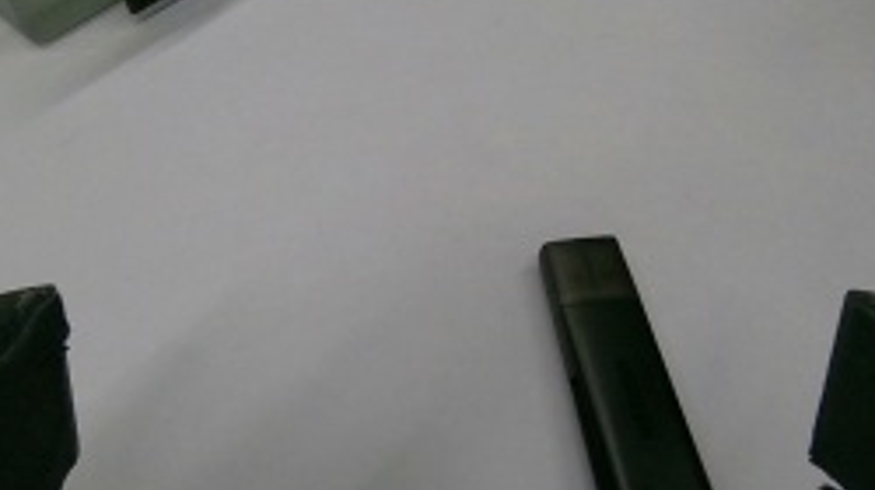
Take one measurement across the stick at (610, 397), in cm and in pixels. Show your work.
Physical size ≈ 1.8 cm
Edges: (576, 409), (669, 378)
Size in the image = √((669 − 576)² + (409 − 378)²) = 98 px
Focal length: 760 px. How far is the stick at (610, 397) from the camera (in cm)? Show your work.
Distance from the camera = focal length × physical size / size in the image = 760 × 1.8 / 98 = 14.0 cm
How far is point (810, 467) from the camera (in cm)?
13.6
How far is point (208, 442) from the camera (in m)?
0.14
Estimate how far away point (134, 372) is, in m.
0.15
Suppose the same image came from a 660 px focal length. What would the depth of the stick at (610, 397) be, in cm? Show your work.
Distance from the camera = focal length × physical size / size in the image = 660 × 1.8 / 98 = 12.1 cm
